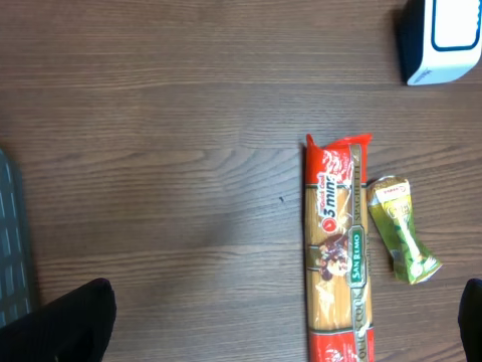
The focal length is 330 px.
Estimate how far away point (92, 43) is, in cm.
40.7
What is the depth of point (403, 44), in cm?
47.4
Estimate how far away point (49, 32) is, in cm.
39.9
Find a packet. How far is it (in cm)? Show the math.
Pixel: (416, 264)
Opposite edges: (381, 178), (422, 280)
Span in pixels = sqrt((422 - 381)^2 + (280 - 178)^2) = 110 px
Physical span: about 13.8 cm
Depth = focal length * physical span / span in pixels = 330 * 13.8 / 110 = 41.4 cm
